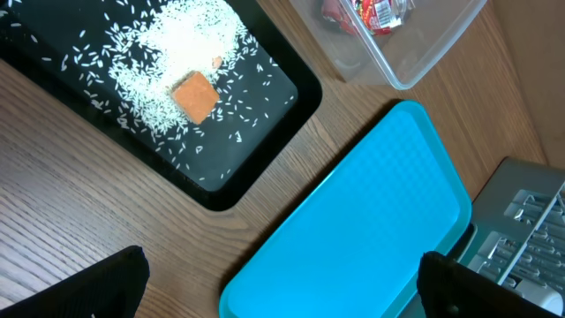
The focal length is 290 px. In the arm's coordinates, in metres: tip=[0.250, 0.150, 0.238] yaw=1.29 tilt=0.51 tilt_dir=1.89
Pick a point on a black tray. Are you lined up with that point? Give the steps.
Black tray: pixel (226, 167)
Where the gripper would land: (188, 153)
Gap right in the image ≈ 0.042 m
Gap up in the image ≈ -0.018 m
Image right, in the arm's axes = (cos(yaw), sin(yaw)) = (cos(1.29), sin(1.29)) = (0.277, 0.961)
Image up, in the arm's axes = (-sin(yaw), cos(yaw)) = (-0.961, 0.277)
Move = gap right * image right + gap up * image up = 0.042 * (0.277, 0.961) + (-0.018) * (-0.961, 0.277) = (0.029, 0.035) m
Target = tip + move = (0.250, 0.150) + (0.029, 0.035) = (0.279, 0.185) m
Distance to move = sqrt(0.029^2 + 0.035^2) = 0.045 m
Lined up (within 0.02 m)? 0.045 >= 0.02, so no
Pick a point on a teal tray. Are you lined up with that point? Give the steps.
Teal tray: pixel (385, 212)
Where the gripper would land: (188, 153)
Gap right in the image ≈ 0.293 m
Gap up in the image ≈ -0.109 m
Image right, in the arm's axes = (cos(yaw), sin(yaw)) = (cos(1.29), sin(1.29)) = (0.277, 0.961)
Image up, in the arm's axes = (-sin(yaw), cos(yaw)) = (-0.961, 0.277)
Move = gap right * image right + gap up * image up = 0.293 * (0.277, 0.961) + (-0.109) * (-0.961, 0.277) = (0.186, 0.251) m
Target = tip + move = (0.250, 0.150) + (0.186, 0.251) = (0.436, 0.401) m
Distance to move = sqrt(0.186^2 + 0.251^2) = 0.312 m
Lined up (within 0.02 m)? 0.312 >= 0.02, so no
